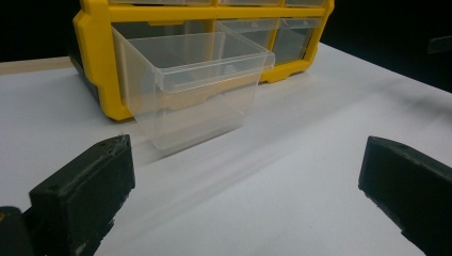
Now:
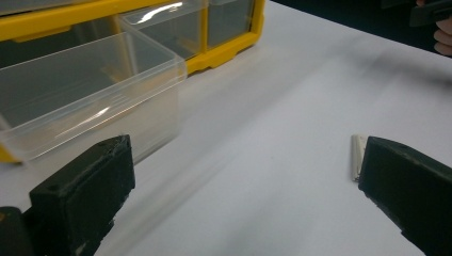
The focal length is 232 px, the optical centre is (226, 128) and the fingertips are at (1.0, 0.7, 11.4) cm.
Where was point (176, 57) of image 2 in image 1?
[267, 51]
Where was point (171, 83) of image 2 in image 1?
[256, 70]
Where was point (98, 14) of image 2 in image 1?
[203, 16]
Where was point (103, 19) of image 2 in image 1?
[205, 21]
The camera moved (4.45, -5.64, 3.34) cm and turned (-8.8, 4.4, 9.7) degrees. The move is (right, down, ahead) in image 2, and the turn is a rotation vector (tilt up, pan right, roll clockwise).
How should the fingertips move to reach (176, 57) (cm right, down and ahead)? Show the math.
Match in image 1: (267, 51)
Lens distortion: small
Corrected for the turn = (267, 51) rotated by (8.8, -4.4, -9.7) degrees = (234, 5)
Disparity in x = 234 - 176 = 58 px
Pixels from centre = 234 - 226 = 8 px
Depth = (focal length × move right - pixels from centre × move ahead) / disparity = (232 × 4.45 - 8 × 3.34) / 58 = (1032.4 - 26.72) / 58 = 1005.68 / 58 = 17.3 cm
Right of the camera = (x - centre x) × depth / focal length = (176 - 226) × 17.3 / 232 = -3.7 cm
Down from the camera = (y - centre y) × depth / focal length = (57 - 128) × 17.3 / 232 = -5.3 cm
From the fingertips = (right, down, depth) - fingertips = (-3.7, -5.3, 17.3) - (1.0, 0.7, 11.4) = (-4.7, -6.0, 5.9) cm
Would closing now pinch that exact spot? no
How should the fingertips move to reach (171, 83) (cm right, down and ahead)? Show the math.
Match in image 1: (256, 70)
Lens distortion: small
Corrected for the turn = (256, 70) rotated by (8.8, -4.4, -9.7) degrees = (225, 28)
Disparity in y = 28 - 83 = -55 px
Pixels from centre = 28 - 128 = -100 px
Depth = (focal length × move down - pixels from centre × move ahead) / disparity = (232 × (-5.64) - (-100) × 3.34) / (-55) = (-1308.48 - (-334)) / (-55) = -974.48 / (-55) = 17.7 cm
Right of the camera = (x - centre x) × depth / focal length = (171 - 226) × 17.7 / 232 = -4.2 cm
Down from the camera = (y - centre y) × depth / focal length = (83 - 128) × 17.7 / 232 = -3.4 cm
From the fingertips = (right, down, depth) - fingertips = (-4.2, -3.4, 17.7) - (1.0, 0.7, 11.4) = (-5.2, -4.1, 6.3) cm
Would closing now pinch that exact spot? no
